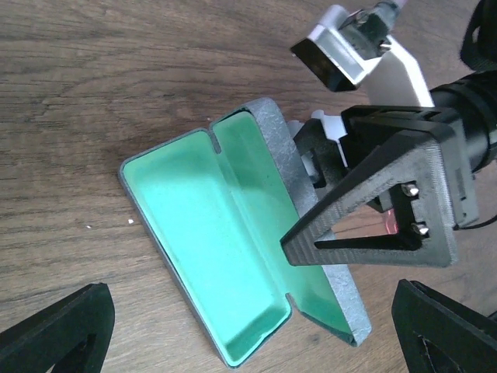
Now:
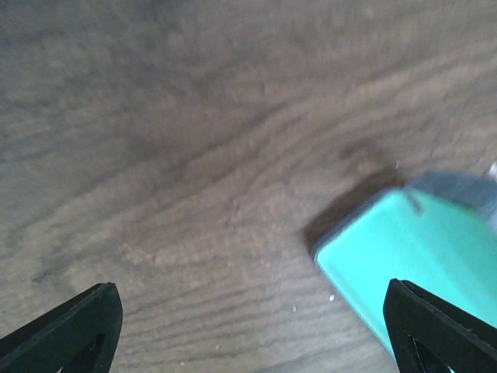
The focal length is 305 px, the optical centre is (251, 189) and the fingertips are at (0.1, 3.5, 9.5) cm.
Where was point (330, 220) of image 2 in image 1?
[143, 147]
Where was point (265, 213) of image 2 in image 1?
[78, 122]
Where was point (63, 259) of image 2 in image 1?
out of view
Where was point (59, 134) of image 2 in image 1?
out of view
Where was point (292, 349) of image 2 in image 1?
[75, 271]
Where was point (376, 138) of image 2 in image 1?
[195, 93]
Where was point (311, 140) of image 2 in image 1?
[140, 73]
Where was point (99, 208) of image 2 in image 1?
out of view
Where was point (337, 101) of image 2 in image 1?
[170, 51]
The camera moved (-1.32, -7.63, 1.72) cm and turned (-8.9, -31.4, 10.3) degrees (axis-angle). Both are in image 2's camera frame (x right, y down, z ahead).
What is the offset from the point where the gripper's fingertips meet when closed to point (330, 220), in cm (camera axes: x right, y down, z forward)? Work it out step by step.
Match in image 1: (143, 147)
Lens distortion: small
Corrected for the turn = (143, 147) rotated by (8.9, 31.4, -10.3) degrees = (304, 104)
Disparity in y = 104 - 220 = -116 px
Pixels from centre = 104 - 189 = -85 px
Depth = (focal length * move down - pixels from centre * move ahead) / disparity = (305 * (-7.63) - (-85) * 1.72) / (-116) = (-2327.15 - (-146.2)) / (-116) = -2180.95 / (-116) = 18.8 cm
Right of the camera = (x - centre x) * depth / focal length = (330 - 251) * 18.8 / 305 = 4.9 cm
Down from the camera = (y - centre y) * depth / focal length = (220 - 189) * 18.8 / 305 = 1.9 cm
From the fingertips = (right, down, depth) - fingertips = (4.9, 1.9, 18.8) - (0.1, 3.5, 9.5) = (4.8, -1.6, 9.3) cm
Would the fingertips close on that exact spot? no
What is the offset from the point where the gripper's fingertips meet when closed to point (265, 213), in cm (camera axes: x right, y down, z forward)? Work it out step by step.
Match in image 1: (78, 122)
Lens distortion: small
Corrected for the turn = (78, 122) rotated by (8.9, 31.4, -10.3) degrees = (246, 98)
Disparity in y = 98 - 213 = -115 px
Pixels from centre = 98 - 189 = -91 px
Depth = (focal length * move down - pixels from centre * move ahead) / disparity = (305 * (-7.63) - (-91) * 1.72) / (-115) = (-2327.15 - (-156.52)) / (-115) = -2170.63 / (-115) = 18.9 cm
Right of the camera = (x - centre x) * depth / focal length = (265 - 251) * 18.9 / 305 = 0.9 cm
Down from the camera = (y - centre y) * depth / focal length = (213 - 189) * 18.9 / 305 = 1.5 cm
From the fingertips = (right, down, depth) - fingertips = (0.9, 1.5, 18.9) - (0.1, 3.5, 9.5) = (0.8, -2.0, 9.4) cm
Would the fingertips close on that exact spot? no
